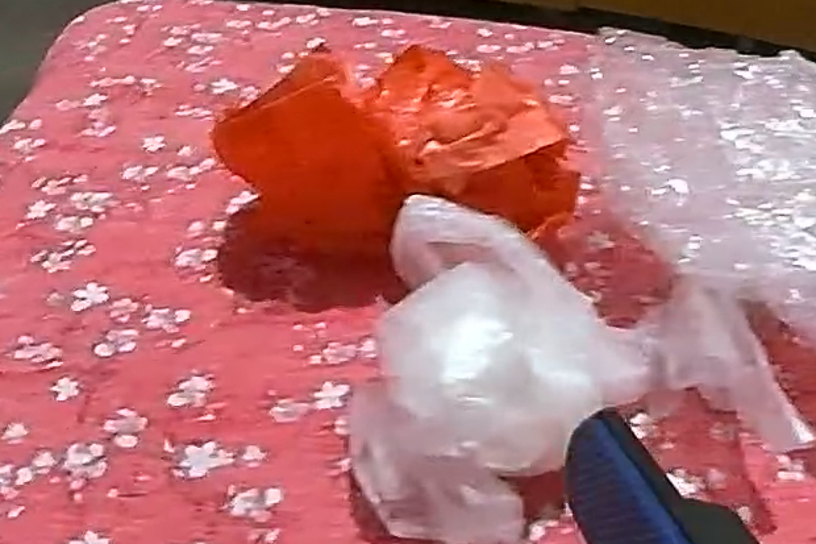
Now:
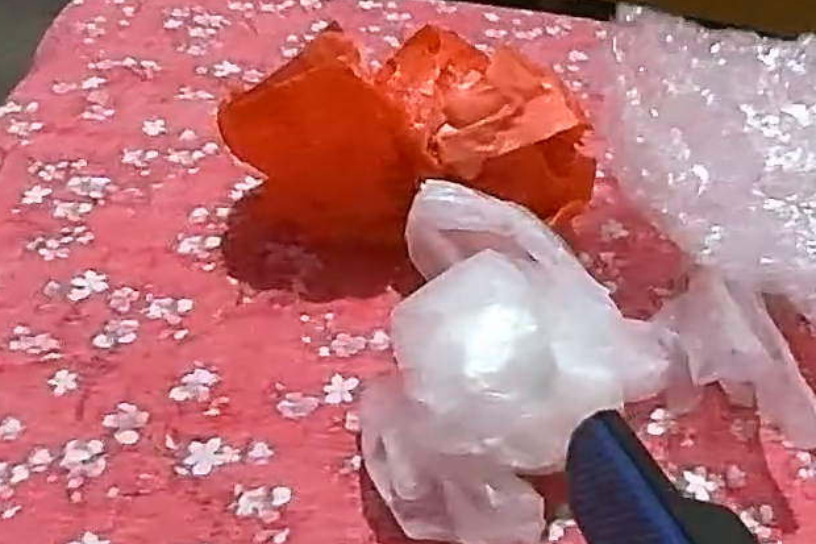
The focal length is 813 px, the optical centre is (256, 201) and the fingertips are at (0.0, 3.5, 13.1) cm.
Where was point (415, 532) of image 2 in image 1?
[399, 531]
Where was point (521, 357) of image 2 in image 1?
[497, 364]
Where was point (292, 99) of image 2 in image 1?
[283, 119]
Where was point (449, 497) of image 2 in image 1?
[431, 498]
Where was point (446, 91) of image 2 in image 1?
[432, 109]
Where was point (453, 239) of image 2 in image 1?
[438, 251]
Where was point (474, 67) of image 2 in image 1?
[459, 86]
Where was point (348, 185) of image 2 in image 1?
[336, 200]
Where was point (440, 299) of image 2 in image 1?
[423, 309]
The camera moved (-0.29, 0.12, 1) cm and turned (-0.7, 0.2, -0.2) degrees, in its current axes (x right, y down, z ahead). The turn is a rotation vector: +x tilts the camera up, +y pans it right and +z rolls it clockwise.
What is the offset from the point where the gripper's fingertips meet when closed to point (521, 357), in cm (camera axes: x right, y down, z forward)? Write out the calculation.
In image 1: (497, 364)
Lens distortion: too large to triangulate
Depth ~ 15.9 cm
Right of the camera ~ 5.4 cm
Down from the camera ~ 3.2 cm
Offset = (right, down, depth) - fingertips = (5.4, 3.2, 15.9) - (0.0, 3.5, 13.1) = (5.4, -0.3, 2.8) cm
Between the fingers? no
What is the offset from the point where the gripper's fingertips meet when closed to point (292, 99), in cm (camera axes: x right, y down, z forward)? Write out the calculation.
In image 1: (283, 119)
Lens distortion: too large to triangulate
Depth ~ 21.4 cm
Right of the camera = (x - centre x) * depth / focal length = (292 - 256) * 21.4 / 813 = 0.9 cm
Down from the camera = (y - centre y) * depth / focal length = (99 - 201) * 21.4 / 813 = -2.7 cm
Offset = (right, down, depth) - fingertips = (0.9, -2.7, 21.4) - (0.0, 3.5, 13.1) = (0.9, -6.2, 8.3) cm
Between the fingers? no
